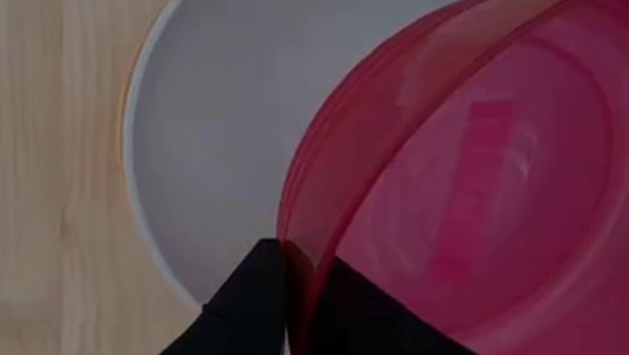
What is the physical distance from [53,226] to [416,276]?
200 millimetres

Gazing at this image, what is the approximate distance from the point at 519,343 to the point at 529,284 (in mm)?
16

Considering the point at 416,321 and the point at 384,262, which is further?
the point at 384,262

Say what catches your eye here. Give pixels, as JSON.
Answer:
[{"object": "white bowl", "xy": [228, 116]}]

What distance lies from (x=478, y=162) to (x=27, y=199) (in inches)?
8.70

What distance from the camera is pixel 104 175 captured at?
27.1cm

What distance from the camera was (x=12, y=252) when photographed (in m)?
0.26

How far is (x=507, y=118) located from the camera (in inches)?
5.48

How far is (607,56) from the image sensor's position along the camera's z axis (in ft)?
0.45

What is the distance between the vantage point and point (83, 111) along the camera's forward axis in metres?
0.27

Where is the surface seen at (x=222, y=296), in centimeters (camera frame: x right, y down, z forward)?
(-1.3, 1.7, 7.7)

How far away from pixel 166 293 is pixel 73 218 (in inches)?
2.46

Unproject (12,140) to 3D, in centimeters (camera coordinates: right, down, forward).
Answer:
(-15.2, -1.9, 25.7)

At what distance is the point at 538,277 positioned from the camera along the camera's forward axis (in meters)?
0.16

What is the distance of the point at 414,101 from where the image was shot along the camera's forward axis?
93 mm

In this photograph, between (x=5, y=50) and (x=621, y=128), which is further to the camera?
(x=5, y=50)

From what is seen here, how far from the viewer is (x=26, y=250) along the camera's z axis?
263 mm

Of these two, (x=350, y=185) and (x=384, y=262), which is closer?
(x=350, y=185)
